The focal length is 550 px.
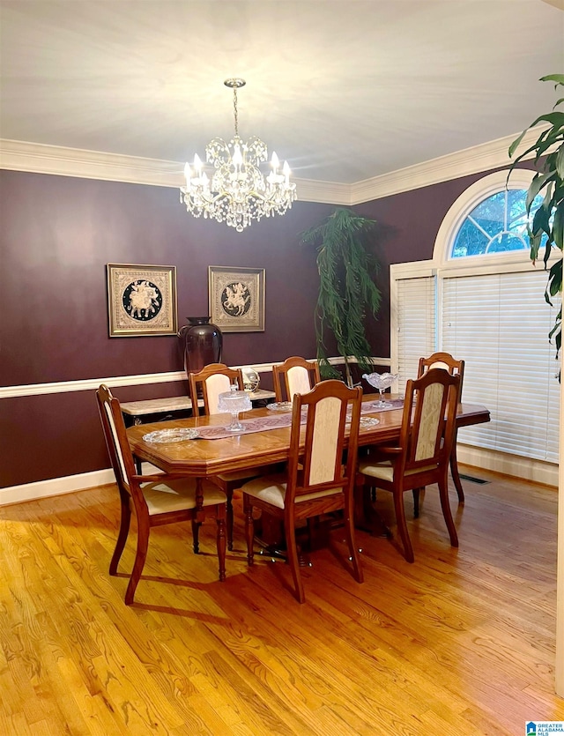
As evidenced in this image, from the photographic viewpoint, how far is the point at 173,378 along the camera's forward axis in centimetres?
490

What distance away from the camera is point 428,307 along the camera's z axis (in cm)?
511

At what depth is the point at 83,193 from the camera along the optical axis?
14.5 ft

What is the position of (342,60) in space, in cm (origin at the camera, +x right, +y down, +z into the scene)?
(32, -161, 285)

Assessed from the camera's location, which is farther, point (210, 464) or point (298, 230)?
point (298, 230)

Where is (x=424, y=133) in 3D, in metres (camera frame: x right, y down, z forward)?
(1.06, -1.75, 4.08)

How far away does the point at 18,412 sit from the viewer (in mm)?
4227

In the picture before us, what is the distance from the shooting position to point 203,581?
9.56 feet

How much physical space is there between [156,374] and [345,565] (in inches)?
99.6

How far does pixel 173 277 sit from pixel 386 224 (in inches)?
87.1

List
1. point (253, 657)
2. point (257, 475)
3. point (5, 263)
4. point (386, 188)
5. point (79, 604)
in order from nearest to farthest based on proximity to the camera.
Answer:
point (253, 657) → point (79, 604) → point (257, 475) → point (5, 263) → point (386, 188)

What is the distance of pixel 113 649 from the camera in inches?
91.7

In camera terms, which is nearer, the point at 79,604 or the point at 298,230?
the point at 79,604

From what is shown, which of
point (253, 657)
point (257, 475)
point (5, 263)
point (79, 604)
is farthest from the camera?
point (5, 263)

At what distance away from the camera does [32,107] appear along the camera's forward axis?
340 cm

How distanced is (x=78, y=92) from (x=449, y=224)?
3160 millimetres

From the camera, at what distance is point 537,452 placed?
4320 mm

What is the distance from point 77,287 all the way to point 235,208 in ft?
5.77

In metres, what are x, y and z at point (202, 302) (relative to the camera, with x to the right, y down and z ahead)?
(-0.74, -0.60, 5.04)

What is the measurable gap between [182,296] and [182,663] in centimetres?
331

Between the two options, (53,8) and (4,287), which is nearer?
(53,8)

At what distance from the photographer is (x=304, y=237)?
17.9 feet

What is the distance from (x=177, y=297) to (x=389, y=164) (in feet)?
7.41
